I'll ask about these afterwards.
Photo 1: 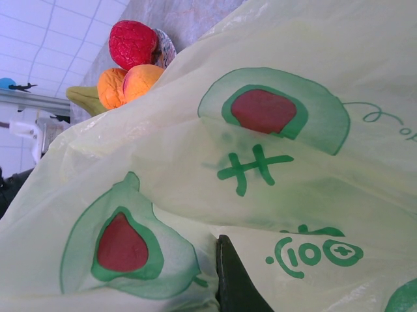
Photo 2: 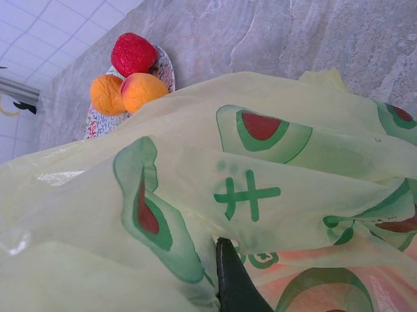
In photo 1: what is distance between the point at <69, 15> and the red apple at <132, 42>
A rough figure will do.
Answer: Somewhere around 30 cm.
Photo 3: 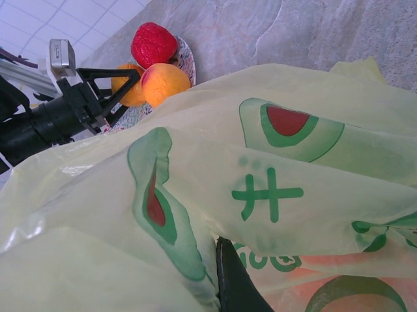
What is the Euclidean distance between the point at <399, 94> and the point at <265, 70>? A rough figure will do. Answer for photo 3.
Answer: I get 12 cm.
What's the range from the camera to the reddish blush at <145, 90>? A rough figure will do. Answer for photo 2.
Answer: Its depth is about 33 cm.
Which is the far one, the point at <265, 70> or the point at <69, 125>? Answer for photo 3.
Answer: The point at <69, 125> is more distant.
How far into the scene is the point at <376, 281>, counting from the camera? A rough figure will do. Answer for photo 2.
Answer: Its depth is about 16 cm.
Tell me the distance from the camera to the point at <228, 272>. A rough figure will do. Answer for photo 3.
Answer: It's about 7 cm away.
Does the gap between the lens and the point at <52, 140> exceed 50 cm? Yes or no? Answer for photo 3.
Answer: no
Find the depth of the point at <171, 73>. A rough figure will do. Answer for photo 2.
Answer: I'd say 36 cm.
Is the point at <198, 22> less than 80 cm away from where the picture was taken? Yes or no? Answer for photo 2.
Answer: yes
